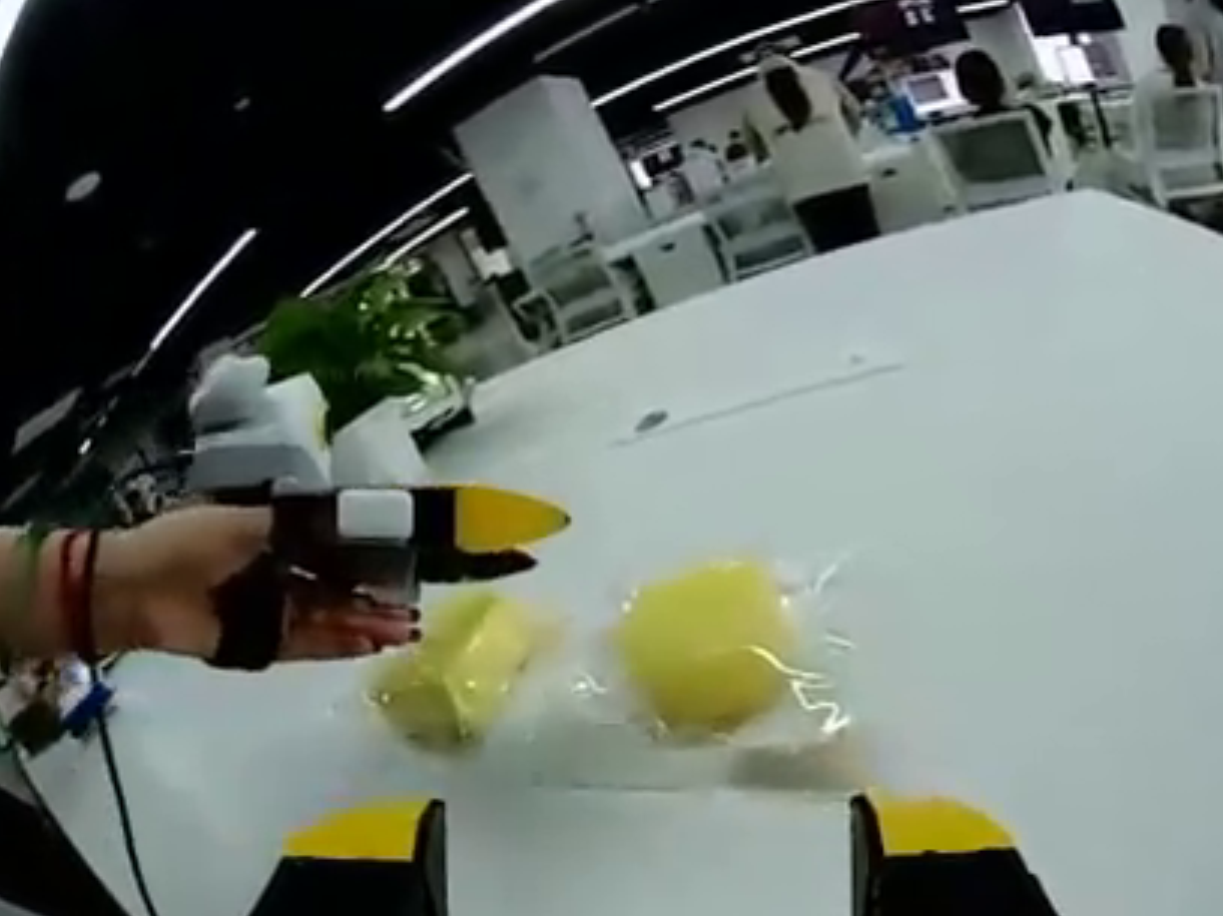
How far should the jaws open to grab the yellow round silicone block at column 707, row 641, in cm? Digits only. 7.2
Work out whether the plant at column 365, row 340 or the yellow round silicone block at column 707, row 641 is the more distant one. plant
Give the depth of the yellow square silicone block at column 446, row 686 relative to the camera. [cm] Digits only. 32.3
